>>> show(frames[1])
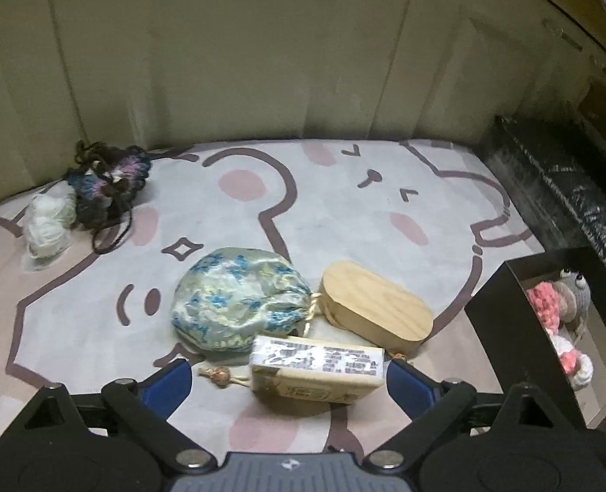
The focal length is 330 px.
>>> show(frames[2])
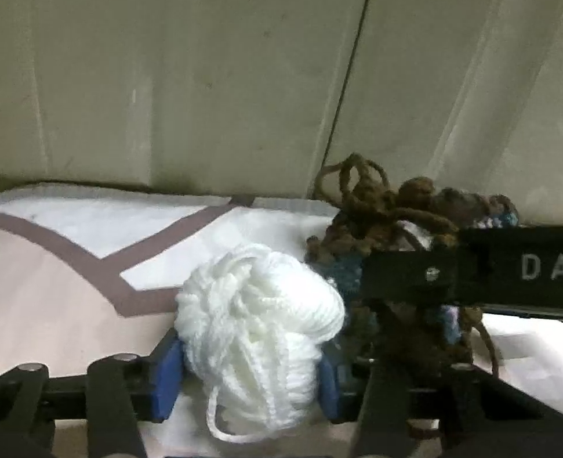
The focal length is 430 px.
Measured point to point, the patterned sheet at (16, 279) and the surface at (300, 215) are 6 inches apart.
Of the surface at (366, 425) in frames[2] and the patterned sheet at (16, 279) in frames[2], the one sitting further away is the patterned sheet at (16, 279) in frames[2].
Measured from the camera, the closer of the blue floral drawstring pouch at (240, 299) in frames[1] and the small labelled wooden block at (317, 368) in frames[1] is the small labelled wooden block.
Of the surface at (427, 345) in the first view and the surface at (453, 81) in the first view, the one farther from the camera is the surface at (453, 81) in the first view.
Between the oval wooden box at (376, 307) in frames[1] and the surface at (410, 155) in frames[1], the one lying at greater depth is the surface at (410, 155) in frames[1].
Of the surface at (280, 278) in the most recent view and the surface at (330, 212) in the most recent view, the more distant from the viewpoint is the surface at (330, 212) in the most recent view.
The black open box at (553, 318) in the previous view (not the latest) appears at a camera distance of 8 inches.
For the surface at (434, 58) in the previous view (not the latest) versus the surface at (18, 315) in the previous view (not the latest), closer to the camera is the surface at (18, 315) in the previous view (not the latest).
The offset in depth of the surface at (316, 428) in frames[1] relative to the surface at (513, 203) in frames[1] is -8 inches.
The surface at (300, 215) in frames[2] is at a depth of 9 inches.
